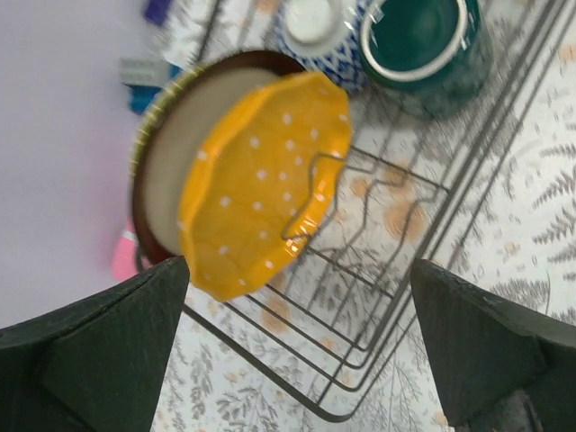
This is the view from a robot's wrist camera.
The difference in camera distance, the point at (x=514, y=216) minus the point at (x=575, y=375), is 266 mm.
The point at (x=205, y=112) appears at a camera distance of 268 mm.
Between the point at (x=493, y=47) and the point at (x=540, y=346), the one that lies farther from the camera is the point at (x=493, y=47).
Taking depth into account, the point at (x=540, y=346) and the point at (x=315, y=156) are 289 mm apart.
The depth of the point at (x=46, y=372) is 70 mm.
Between the point at (x=514, y=216) and the point at (x=205, y=112), the distance is 267 mm.
The camera sees the point at (x=315, y=156) at a depth of 346 mm.
